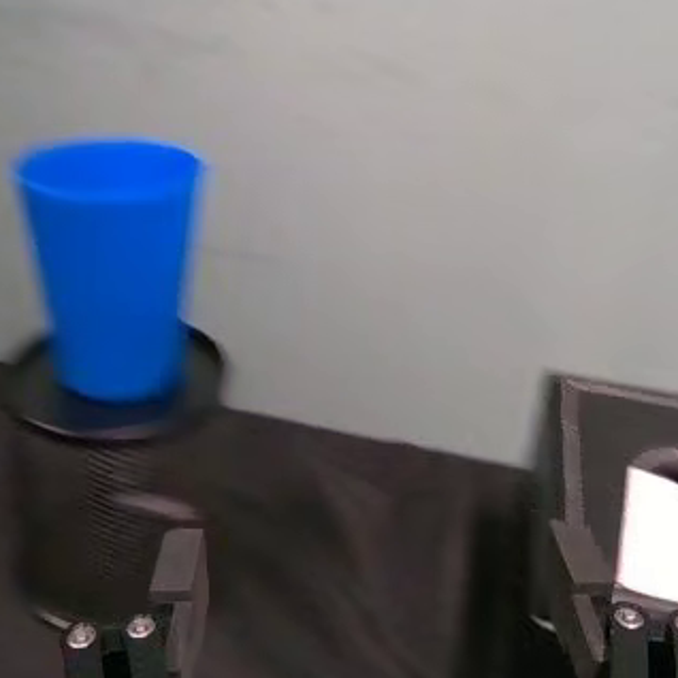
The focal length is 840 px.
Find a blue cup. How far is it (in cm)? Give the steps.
Pixel: (107, 203)
Opposite edges: (39, 271), (186, 271)
Size in the image = 186 - 39 = 147 px
Physical size ≈ 4.9 cm
Distance from the camera = focal length · physical size / size in the image = 840 · 4.9 / 147 = 28.0 cm
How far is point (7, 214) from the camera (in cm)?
79.5
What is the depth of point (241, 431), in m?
0.445
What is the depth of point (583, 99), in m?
0.640
